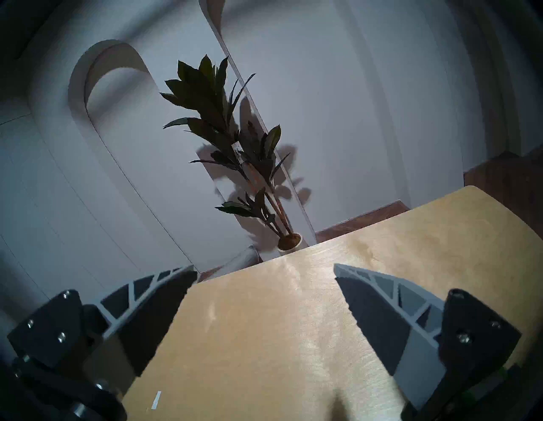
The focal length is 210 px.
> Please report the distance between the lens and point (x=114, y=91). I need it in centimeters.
140.0 cm
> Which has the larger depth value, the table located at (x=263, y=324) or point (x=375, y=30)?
Point (x=375, y=30)
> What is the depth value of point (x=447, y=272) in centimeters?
31.9 cm
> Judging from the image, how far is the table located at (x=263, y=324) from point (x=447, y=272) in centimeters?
37.1 cm
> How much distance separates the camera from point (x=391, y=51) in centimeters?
105.5 cm
